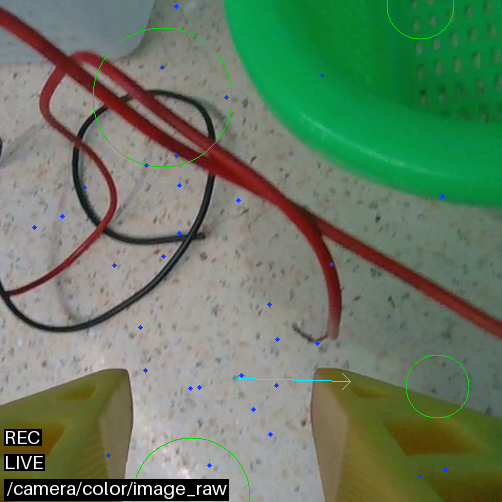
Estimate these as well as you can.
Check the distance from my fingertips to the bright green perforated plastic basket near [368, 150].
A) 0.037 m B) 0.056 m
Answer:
B
